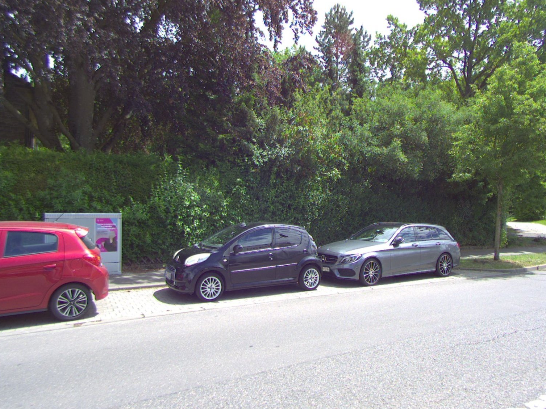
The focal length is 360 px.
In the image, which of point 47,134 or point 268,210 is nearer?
point 268,210

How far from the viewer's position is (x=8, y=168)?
888 centimetres

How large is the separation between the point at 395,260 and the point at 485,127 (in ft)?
20.4

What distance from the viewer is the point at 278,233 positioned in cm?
912

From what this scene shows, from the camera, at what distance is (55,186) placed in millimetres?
9034

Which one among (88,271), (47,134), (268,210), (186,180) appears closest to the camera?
(88,271)

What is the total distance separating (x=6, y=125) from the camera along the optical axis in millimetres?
15717

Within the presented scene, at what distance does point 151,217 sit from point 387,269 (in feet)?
21.8

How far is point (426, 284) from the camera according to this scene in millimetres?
8392

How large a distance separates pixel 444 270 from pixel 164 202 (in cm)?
816

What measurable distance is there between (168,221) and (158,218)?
0.99ft

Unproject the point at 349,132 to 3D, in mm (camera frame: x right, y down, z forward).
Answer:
(3045, -2762, 14280)

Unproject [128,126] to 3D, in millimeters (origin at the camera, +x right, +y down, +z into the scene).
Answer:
(-8480, -4359, 20861)

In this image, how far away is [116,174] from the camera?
33.3ft

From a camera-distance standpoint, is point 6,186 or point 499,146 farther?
point 499,146

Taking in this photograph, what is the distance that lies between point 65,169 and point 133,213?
199 centimetres

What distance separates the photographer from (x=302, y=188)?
1305 cm

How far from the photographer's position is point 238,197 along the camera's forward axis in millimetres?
11590

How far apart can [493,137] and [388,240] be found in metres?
7.04

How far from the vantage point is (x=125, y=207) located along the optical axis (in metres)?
9.77

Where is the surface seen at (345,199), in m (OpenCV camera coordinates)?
(2.82, -0.17, 13.88)

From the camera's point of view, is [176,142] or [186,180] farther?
[176,142]

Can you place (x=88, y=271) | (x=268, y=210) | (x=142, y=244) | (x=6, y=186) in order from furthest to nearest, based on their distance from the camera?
(x=268, y=210) → (x=142, y=244) → (x=6, y=186) → (x=88, y=271)
